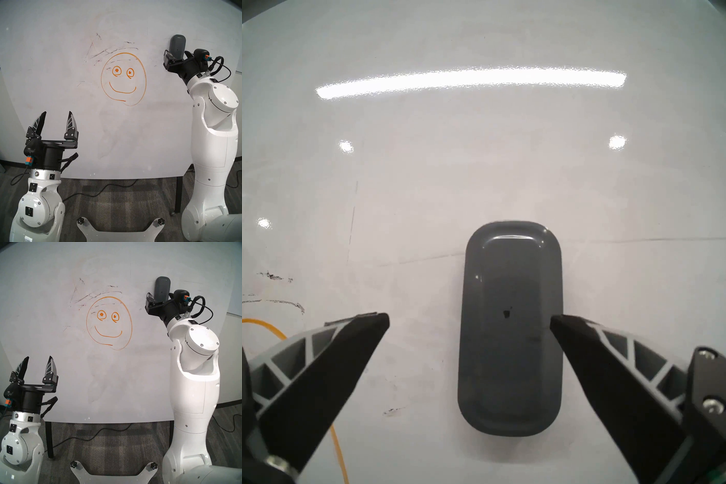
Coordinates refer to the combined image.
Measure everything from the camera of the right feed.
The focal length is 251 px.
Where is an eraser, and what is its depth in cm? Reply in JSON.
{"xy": [509, 328], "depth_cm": 14.0}
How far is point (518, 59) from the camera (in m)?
0.217
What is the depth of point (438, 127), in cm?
20.9
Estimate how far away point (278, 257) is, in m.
0.199
